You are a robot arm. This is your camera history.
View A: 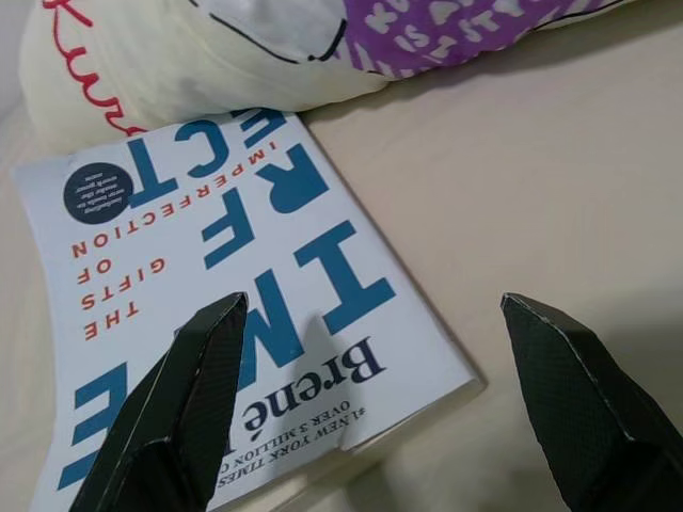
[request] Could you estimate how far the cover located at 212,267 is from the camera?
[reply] about 18.2 centimeters
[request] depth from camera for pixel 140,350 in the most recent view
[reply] about 17.0 centimeters
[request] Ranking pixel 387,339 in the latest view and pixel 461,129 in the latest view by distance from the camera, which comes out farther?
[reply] pixel 461,129 in the latest view
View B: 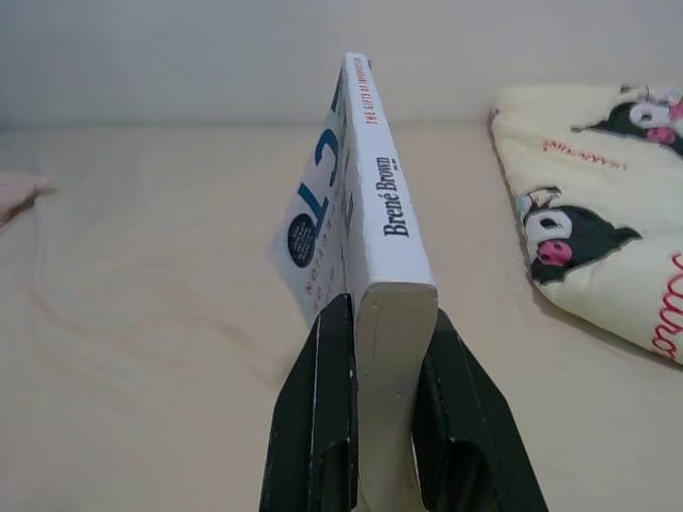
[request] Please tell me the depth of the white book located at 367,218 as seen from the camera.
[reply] about 8.6 centimeters
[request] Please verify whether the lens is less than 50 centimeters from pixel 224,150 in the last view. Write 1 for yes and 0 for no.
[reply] 0
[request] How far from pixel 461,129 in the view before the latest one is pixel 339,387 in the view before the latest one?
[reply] about 10.7 centimeters
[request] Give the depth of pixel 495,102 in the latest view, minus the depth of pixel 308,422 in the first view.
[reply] 79.7 centimeters
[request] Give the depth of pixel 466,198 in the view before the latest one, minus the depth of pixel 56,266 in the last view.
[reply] -52.3 centimeters
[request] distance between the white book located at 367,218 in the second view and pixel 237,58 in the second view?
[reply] about 97.8 centimeters
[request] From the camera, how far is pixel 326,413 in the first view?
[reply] about 12.8 centimeters
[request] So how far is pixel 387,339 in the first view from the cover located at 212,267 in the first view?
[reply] about 8.7 centimeters
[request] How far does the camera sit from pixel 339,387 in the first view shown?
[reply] about 13.0 centimeters
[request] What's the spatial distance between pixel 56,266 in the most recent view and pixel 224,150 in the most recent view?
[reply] about 39.5 centimeters
